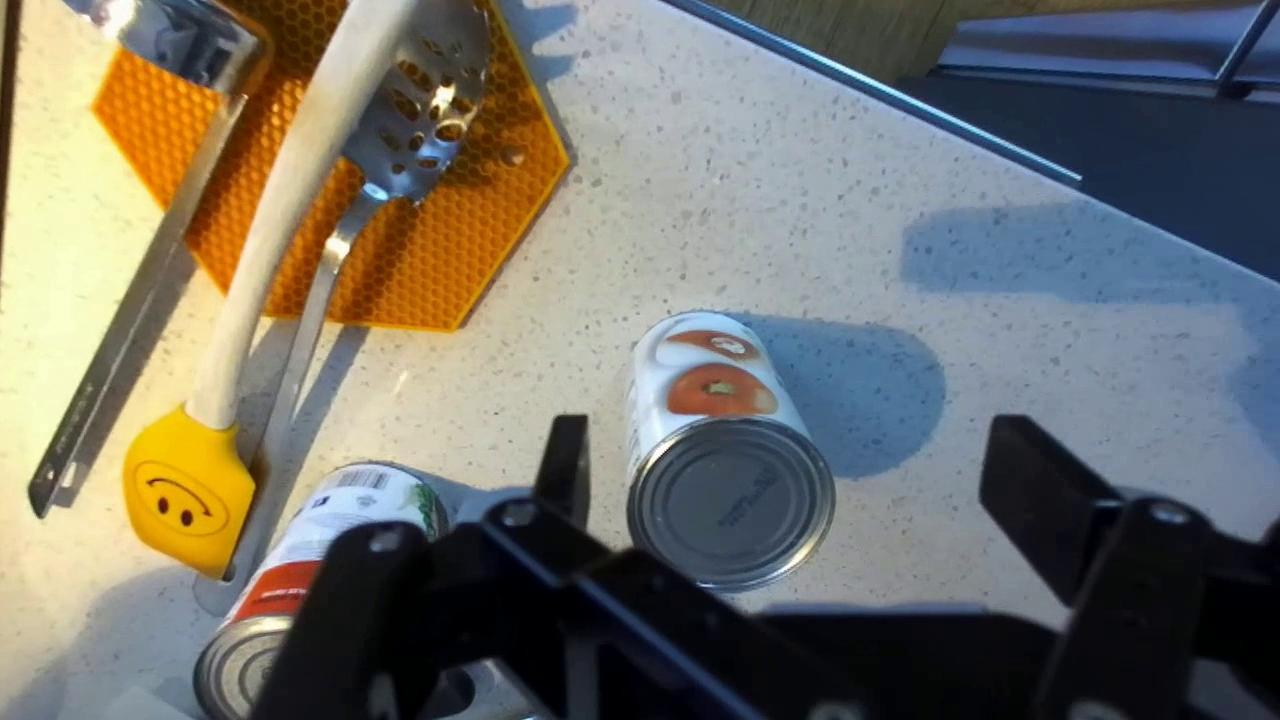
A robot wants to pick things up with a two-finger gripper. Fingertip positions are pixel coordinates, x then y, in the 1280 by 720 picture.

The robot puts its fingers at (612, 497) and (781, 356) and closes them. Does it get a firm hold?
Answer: Yes

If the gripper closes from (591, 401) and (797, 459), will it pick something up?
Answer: No

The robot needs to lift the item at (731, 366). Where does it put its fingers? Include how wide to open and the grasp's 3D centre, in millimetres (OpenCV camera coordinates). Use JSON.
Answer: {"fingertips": [[608, 489], [830, 426]], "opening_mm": 90, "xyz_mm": [29, 37, 287]}

